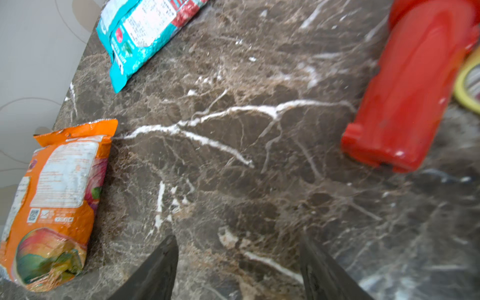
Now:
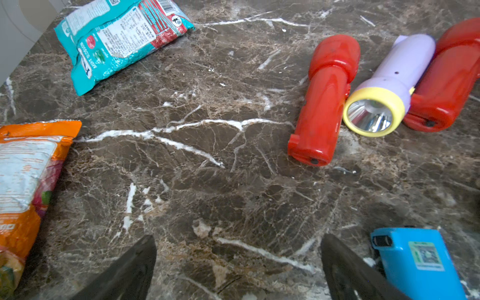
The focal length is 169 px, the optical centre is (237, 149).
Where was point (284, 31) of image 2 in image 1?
out of view
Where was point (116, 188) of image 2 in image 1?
[149, 185]
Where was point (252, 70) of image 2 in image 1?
[292, 31]
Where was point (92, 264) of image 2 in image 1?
[133, 256]
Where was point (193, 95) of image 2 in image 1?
[219, 78]
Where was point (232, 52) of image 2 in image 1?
[264, 13]
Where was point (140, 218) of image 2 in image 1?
[169, 218]
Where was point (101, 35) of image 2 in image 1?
[127, 25]
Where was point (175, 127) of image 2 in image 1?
[199, 119]
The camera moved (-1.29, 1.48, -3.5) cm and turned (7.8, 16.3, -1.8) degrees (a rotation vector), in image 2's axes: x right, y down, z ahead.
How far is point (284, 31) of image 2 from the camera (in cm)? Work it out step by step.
Same point in image 1: out of view, so can't triangulate
Depth ≈ 23.5 cm
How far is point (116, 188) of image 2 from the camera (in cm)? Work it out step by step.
Same point in image 1: (149, 185)
Lens distortion: small
Without the rotation = (149, 185) rotated by (-7.8, -16.3, 1.8) degrees = (66, 217)
Parallax in x = 66 − 116 = -50 px
Pixels from centre = 66 − 237 = -171 px
Depth = (focal length × move right − pixels from centre × move ahead) ÷ parallax = (169 × (-1.29) − (-171) × (-3.5)) ÷ (-50) = (-218.01 − 598.5) ÷ (-50) = -816.51 ÷ (-50) = 16.3 cm
